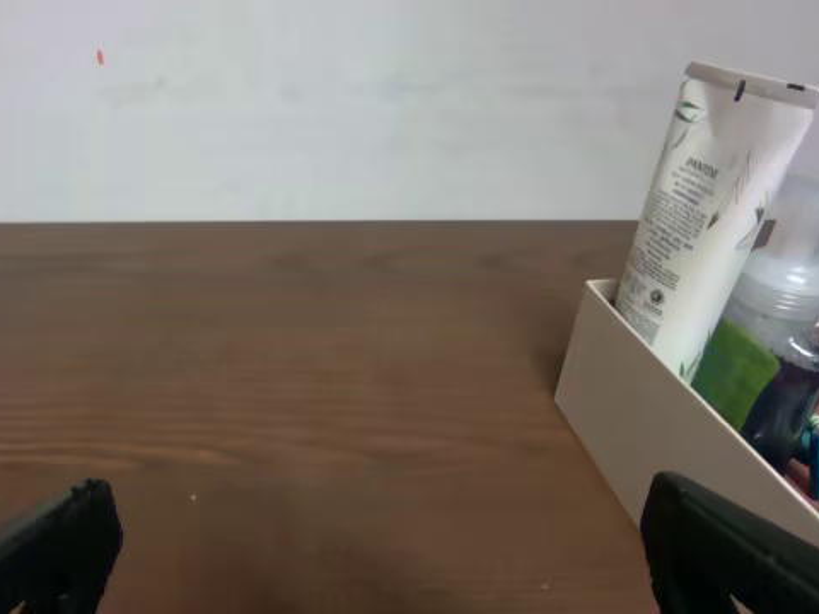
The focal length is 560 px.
The left/right displacement of the Pantene tube at pixel 744,113 relative to the tool tip is 16.2 cm to the right.
The along-axis distance from the fingertips to the Pantene tube at pixel 744,113 works out to 17.8 cm.
